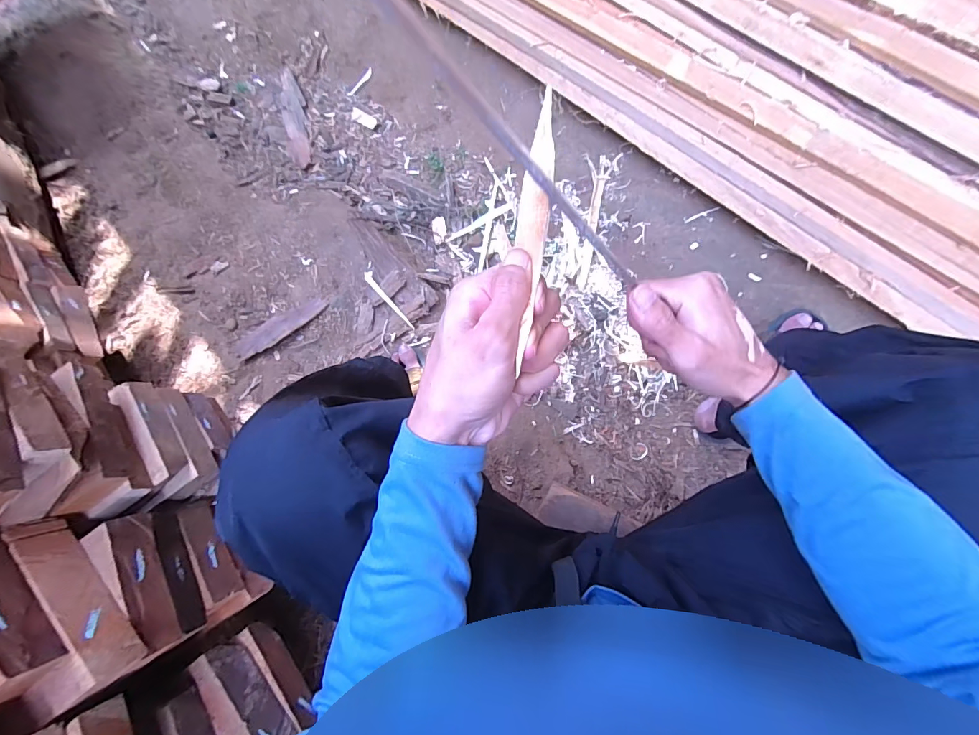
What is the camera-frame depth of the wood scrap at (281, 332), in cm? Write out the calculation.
Opposite edges: (238, 357), (326, 299)
Physical size parallel to the image plane ≈ 20.7 cm
Apparent size = √((326 − 238)² + (357 − 299)²) = 105 px
Focal length ≈ 430 px
Distance = focal length × physical size ÷ apparent size = 430 × 20.7 ÷ 105 = 84.8 cm
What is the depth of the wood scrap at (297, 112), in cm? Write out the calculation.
Opposite edges: (288, 68), (301, 169)
Physical size parallel to the image plane ≈ 24.3 cm
Apparent size = √((301 − 288)² + (169 − 68)²) = 102 px
Distance = focal length × physical size ÷ apparent size = 430 × 24.3 ÷ 102 = 102.4 cm
